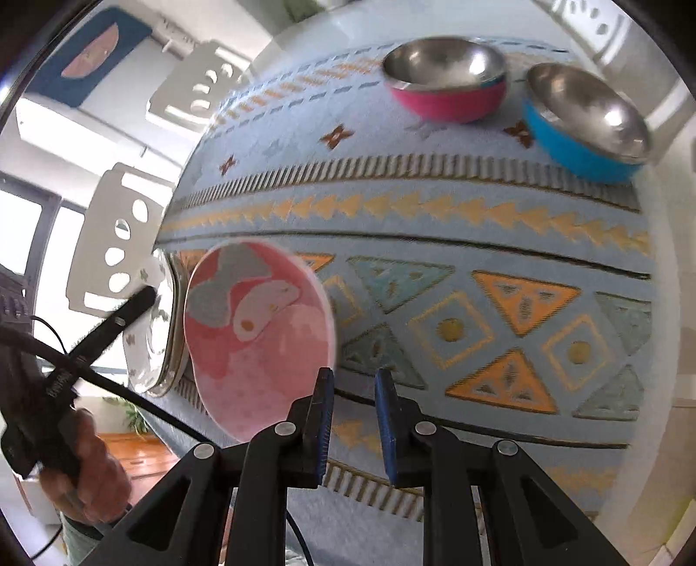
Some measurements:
- Tell me the distance from the viewpoint to pixel (546, 469).
A: 7 cm
B: 13 cm
- B
- Find the depth of pixel (351, 209).
A: 23 cm
B: 41 cm
C: 75 cm
- A
- distance from camera to pixel (349, 267)?
A: 22 cm
B: 11 cm
- A
- Depth reading at pixel (244, 95)?
A: 41 cm
B: 66 cm
- A
